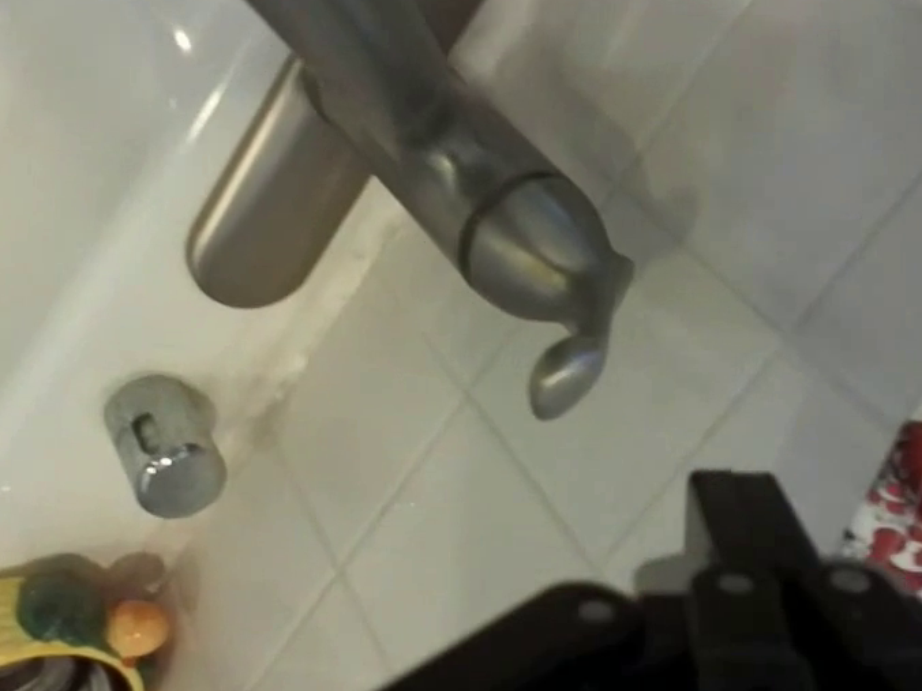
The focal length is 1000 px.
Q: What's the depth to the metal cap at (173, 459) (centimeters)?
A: Estimated at 46.0 centimeters.
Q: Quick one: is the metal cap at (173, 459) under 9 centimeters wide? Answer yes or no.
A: Yes.
